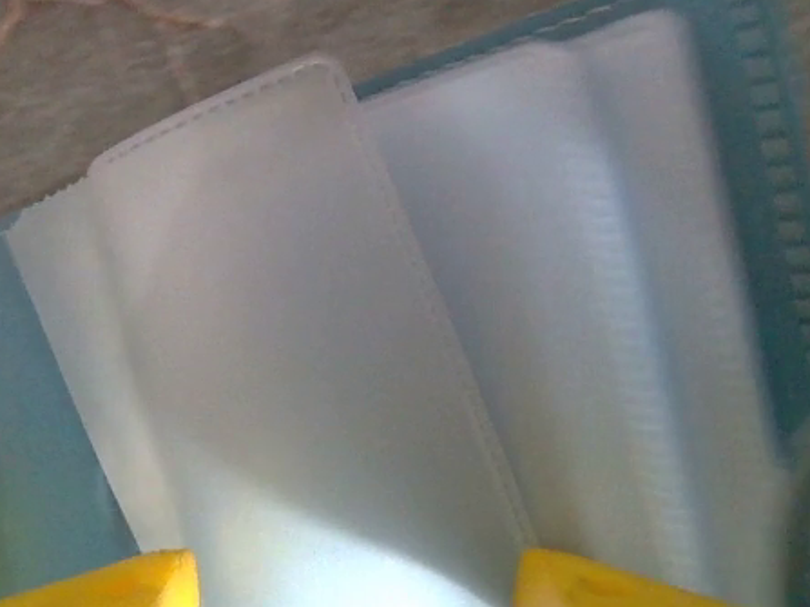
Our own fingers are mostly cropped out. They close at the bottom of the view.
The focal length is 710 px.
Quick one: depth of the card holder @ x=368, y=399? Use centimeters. 10.1
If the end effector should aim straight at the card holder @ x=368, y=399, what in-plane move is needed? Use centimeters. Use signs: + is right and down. [+0.1, -1.8]
